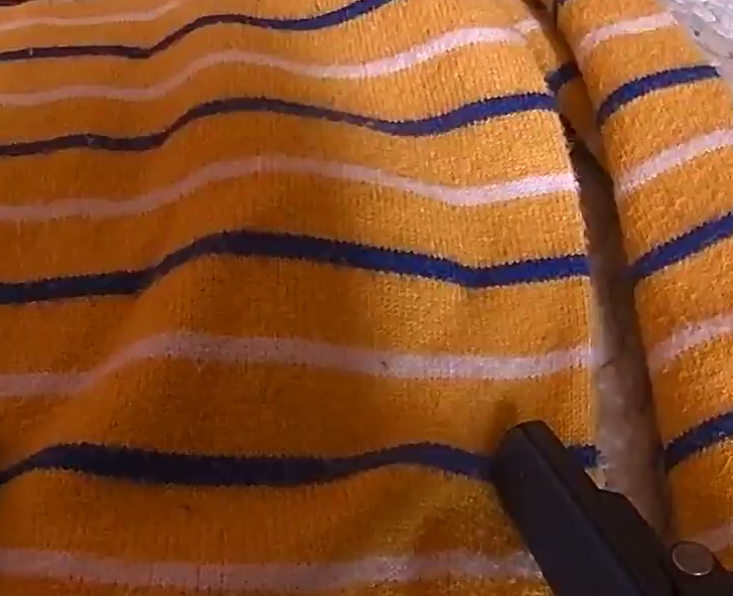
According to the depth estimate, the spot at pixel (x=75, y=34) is 162 millimeters from the camera.
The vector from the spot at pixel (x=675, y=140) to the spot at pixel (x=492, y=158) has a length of 46 millimeters.
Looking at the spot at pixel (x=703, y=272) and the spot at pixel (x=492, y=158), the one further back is the spot at pixel (x=492, y=158).
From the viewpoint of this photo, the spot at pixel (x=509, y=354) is 121 millimeters away.
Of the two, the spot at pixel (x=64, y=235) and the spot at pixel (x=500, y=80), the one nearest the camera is the spot at pixel (x=64, y=235).
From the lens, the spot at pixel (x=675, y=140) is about 131 millimeters away.
